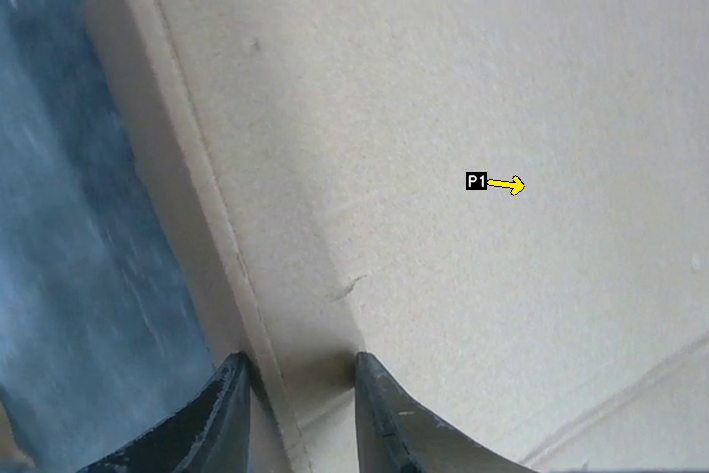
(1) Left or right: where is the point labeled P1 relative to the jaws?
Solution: right
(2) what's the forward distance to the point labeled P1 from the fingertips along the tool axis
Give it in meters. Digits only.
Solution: 0.048
